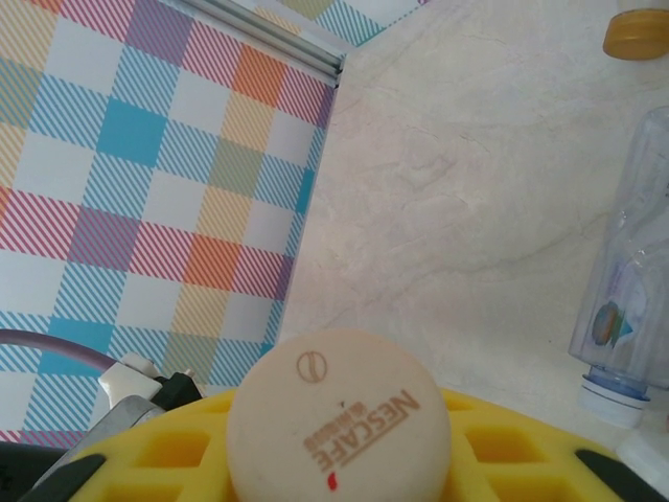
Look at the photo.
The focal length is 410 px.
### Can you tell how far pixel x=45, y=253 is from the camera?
Approximately 604 millimetres

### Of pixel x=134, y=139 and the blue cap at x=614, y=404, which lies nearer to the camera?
The blue cap at x=614, y=404

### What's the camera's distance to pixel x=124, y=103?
Approximately 639 millimetres

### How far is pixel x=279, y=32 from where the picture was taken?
Approximately 725 millimetres

